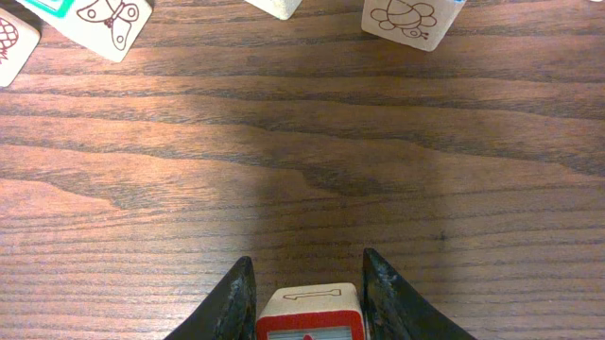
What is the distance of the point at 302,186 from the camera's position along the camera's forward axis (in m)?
0.117

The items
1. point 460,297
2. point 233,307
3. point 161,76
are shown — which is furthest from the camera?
point 161,76

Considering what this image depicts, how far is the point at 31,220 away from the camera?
0.127 metres

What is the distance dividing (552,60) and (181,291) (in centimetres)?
16.5

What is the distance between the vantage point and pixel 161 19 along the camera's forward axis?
134 millimetres

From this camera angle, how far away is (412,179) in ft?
0.370

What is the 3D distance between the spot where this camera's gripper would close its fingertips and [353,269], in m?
0.025

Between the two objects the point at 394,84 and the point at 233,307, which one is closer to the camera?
the point at 233,307

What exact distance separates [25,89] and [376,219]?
0.533ft

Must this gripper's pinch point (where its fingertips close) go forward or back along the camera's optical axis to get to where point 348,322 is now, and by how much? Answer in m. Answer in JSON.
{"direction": "back", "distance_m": 0.021}

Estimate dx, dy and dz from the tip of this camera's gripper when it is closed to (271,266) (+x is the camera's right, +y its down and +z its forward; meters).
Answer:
(-0.010, 0.002, 0.019)

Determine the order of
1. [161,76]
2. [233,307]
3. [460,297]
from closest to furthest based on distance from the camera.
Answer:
1. [233,307]
2. [460,297]
3. [161,76]

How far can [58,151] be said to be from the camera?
0.130 metres

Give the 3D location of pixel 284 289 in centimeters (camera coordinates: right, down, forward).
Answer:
(-0.5, 4.0, 10.0)

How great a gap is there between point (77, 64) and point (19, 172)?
0.053 metres

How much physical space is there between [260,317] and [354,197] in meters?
0.055

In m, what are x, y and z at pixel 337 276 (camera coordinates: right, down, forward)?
(0.014, 0.039, 0.111)

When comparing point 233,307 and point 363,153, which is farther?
point 363,153

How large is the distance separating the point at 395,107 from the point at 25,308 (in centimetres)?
16.6

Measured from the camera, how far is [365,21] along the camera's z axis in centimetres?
11.7

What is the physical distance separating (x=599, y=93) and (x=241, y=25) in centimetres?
13.9

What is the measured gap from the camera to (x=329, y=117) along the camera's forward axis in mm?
120

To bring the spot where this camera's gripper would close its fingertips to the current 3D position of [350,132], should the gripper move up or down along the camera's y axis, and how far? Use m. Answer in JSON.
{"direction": "up", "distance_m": 0.049}

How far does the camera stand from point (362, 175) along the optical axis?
4.52 inches

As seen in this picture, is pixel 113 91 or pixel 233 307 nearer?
pixel 233 307

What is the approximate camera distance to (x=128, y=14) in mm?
125

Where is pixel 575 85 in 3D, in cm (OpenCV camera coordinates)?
(10.1, -3.1, 11.1)
